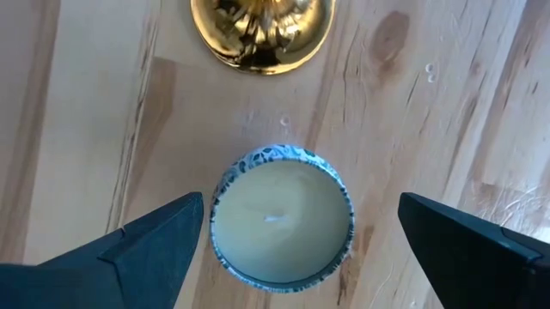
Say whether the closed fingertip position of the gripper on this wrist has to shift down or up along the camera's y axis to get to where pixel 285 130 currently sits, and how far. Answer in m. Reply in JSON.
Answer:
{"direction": "up", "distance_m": 0.031}

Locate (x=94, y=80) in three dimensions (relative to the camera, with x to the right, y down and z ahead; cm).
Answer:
(-9.0, -3.6, 13.3)

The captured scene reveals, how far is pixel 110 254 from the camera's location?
0.060 meters

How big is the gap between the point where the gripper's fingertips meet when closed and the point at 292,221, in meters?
0.017

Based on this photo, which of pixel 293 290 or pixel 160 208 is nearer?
pixel 160 208

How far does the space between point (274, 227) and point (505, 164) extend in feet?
0.461

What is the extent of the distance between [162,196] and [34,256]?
0.238 ft

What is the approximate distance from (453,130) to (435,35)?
0.052 metres

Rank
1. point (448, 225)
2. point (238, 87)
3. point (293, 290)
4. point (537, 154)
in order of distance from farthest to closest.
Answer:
point (537, 154), point (238, 87), point (293, 290), point (448, 225)

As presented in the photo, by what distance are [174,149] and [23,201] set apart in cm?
7.9

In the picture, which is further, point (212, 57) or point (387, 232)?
point (387, 232)

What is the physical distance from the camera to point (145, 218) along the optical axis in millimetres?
79

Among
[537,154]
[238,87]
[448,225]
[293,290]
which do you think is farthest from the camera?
[537,154]

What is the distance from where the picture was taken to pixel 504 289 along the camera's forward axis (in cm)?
6.4

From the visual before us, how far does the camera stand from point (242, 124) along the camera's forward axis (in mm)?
143

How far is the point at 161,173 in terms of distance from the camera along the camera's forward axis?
0.142 m

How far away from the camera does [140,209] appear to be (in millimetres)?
144

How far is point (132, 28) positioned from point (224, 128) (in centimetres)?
6.4

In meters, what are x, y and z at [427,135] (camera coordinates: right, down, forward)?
(0.081, -0.011, 0.153)

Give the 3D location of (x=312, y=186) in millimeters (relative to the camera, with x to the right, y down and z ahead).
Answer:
(13, 13, 116)

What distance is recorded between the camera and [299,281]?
0.121 meters

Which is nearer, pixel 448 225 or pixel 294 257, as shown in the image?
pixel 448 225

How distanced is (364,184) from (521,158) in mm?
94

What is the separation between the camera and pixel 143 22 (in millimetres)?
132

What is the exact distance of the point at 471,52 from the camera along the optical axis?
14.9 centimetres

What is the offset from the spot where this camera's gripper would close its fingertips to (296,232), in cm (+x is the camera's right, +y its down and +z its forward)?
(-0.4, 1.5, 1.3)

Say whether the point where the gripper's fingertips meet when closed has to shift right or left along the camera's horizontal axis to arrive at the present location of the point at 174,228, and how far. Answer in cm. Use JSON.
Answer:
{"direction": "left", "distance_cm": 4.2}
